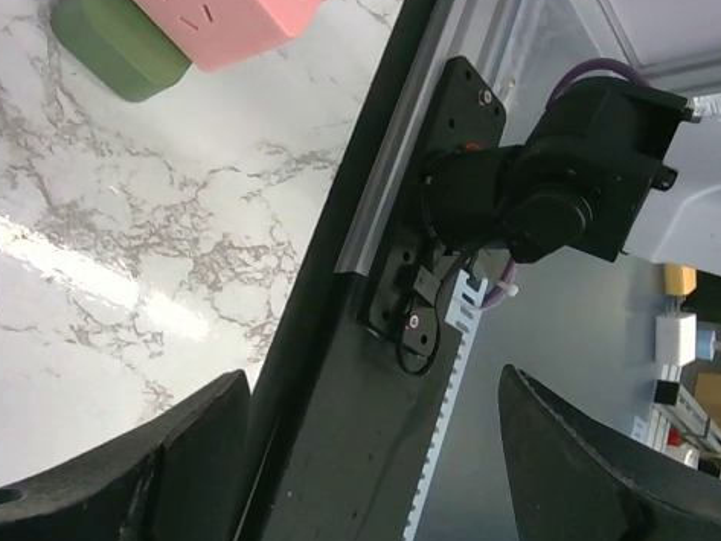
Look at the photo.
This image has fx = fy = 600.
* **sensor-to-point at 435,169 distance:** 0.38m
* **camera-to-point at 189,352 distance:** 0.28m
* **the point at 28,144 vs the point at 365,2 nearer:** The point at 28,144
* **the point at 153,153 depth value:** 0.27m
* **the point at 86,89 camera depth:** 0.25m
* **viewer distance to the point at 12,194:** 0.23m
